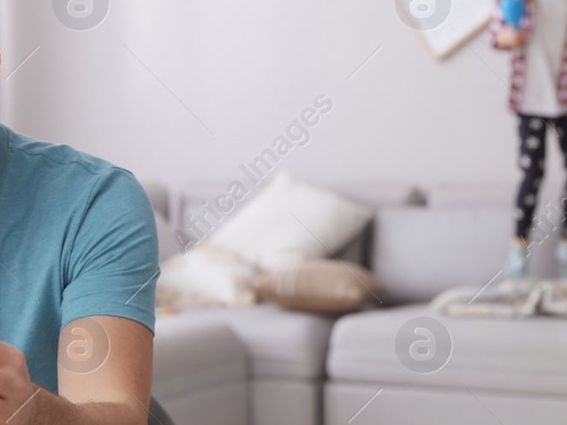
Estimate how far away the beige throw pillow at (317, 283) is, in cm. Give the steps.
Edges: (253, 280), (380, 288)
Actual size ≈ 39.2 cm
Apparent size = √((380 − 253)² + (288 − 280)²) = 127 px
Focal length ≈ 1190 px
Distance = focal length × actual size ÷ apparent size = 1190 × 39.2 ÷ 127 = 367.3 cm
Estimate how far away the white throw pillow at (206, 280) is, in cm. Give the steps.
Edges: (159, 277), (254, 273)
Actual size ≈ 31.3 cm
Apparent size = √((254 − 159)² + (277 − 273)²) = 95 px
Distance = focal length × actual size ÷ apparent size = 1190 × 31.3 ÷ 95 = 392.1 cm
